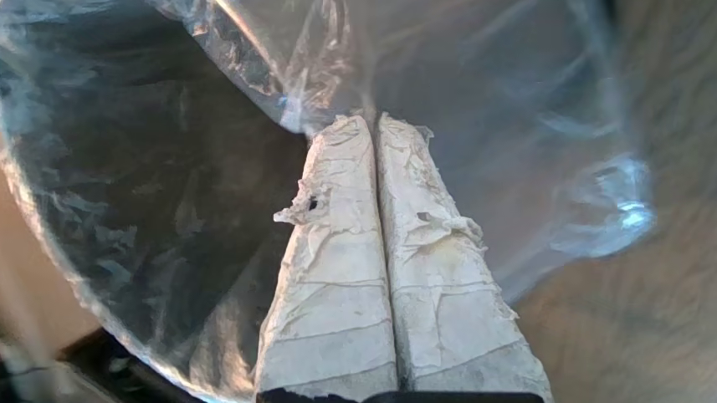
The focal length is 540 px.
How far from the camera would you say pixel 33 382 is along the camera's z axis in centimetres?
148.1

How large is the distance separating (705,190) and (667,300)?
9.7 cm

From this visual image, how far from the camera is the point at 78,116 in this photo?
0.796ft

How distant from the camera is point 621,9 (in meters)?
0.358

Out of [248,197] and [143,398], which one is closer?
[248,197]

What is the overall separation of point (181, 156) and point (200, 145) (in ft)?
0.041

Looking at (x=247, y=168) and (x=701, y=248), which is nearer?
(x=247, y=168)

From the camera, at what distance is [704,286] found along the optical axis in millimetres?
412

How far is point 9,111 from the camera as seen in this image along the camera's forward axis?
0.219 metres

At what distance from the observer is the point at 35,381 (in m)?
1.472

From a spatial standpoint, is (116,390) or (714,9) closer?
(714,9)

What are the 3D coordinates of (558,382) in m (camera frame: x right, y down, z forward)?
(0.184, 0.167, 0.521)

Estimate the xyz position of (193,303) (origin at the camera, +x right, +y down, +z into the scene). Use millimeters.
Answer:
(-84, 52, 274)

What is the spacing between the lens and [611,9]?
36.1 centimetres

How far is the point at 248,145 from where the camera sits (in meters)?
0.308

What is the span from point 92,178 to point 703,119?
37.5 cm

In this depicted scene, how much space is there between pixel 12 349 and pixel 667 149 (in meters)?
1.656
